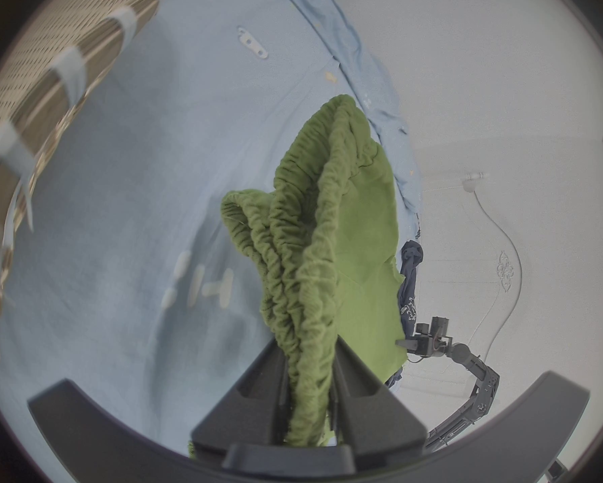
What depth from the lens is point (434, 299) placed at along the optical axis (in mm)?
794

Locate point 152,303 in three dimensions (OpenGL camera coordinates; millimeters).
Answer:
(-83, -34, -76)

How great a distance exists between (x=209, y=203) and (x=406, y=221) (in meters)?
0.830

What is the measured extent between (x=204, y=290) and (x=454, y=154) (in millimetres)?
1810

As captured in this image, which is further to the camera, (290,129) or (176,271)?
(290,129)

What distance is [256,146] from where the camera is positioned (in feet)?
0.442

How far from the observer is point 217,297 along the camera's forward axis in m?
0.108

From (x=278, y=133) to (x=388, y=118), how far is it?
0.486m

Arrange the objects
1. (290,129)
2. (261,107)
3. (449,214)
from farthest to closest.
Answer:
(449,214) → (290,129) → (261,107)

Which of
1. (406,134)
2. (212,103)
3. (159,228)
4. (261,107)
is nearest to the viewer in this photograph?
(159,228)

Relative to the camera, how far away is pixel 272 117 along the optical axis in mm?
148

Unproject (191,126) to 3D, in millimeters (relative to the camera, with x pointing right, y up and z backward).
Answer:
(-74, 76, -92)

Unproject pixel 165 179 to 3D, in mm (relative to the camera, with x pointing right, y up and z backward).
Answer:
(-79, 36, -83)

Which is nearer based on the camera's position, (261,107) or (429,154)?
(261,107)

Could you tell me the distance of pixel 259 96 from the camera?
0.136 m

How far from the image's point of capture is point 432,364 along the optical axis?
64.8 centimetres

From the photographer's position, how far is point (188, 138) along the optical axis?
3.63 inches

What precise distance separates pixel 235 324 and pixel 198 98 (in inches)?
6.64

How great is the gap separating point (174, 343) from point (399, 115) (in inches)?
30.70

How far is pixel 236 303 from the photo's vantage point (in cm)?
11.9

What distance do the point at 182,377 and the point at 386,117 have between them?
67.0 cm

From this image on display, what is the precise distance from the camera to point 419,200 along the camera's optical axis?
760 millimetres

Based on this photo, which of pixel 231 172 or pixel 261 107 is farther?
pixel 261 107
